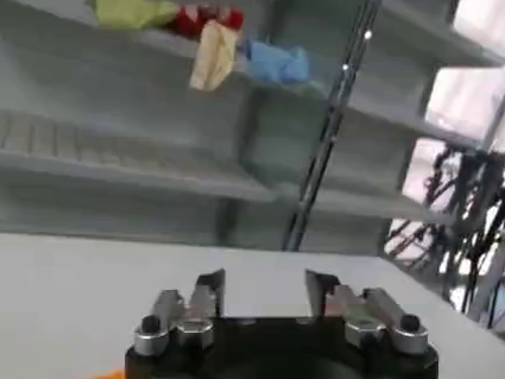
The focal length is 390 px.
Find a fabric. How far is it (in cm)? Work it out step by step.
Pixel: (126, 12)
Edges: (95, 2), (165, 23)
Span in pixels = √((165 − 95)² + (23 − 2)²) = 73 px
Actual span ≈ 16.0 cm
Distance from the camera = focal length × actual span ÷ span in pixels = 390 × 16.0 ÷ 73 = 85.5 cm
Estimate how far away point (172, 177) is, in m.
1.098
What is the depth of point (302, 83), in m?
1.142
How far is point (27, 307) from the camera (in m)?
0.351
